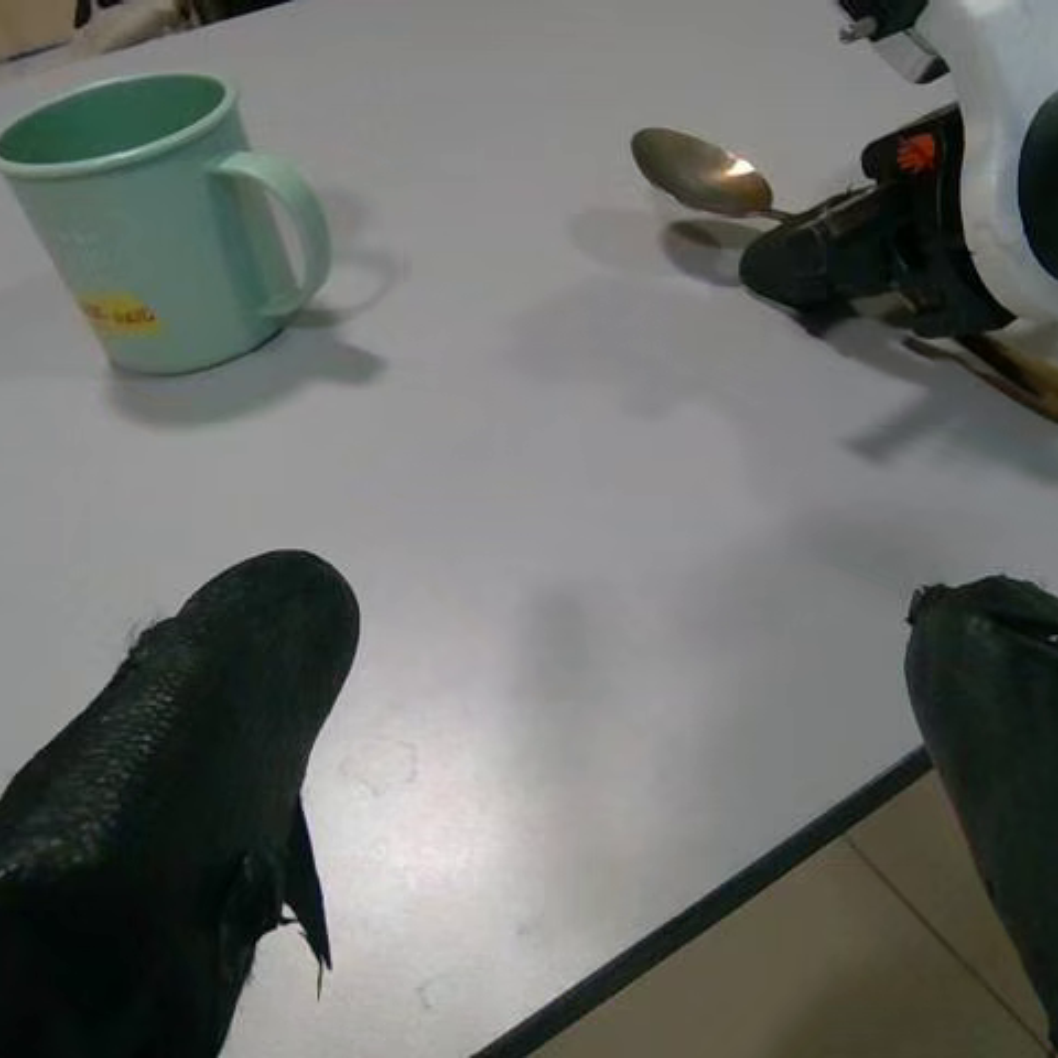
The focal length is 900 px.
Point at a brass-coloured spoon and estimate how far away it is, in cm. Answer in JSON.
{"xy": [706, 173], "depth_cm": 33.5}
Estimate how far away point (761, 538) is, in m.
0.238
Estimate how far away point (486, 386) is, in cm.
29.5
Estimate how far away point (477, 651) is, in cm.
22.4
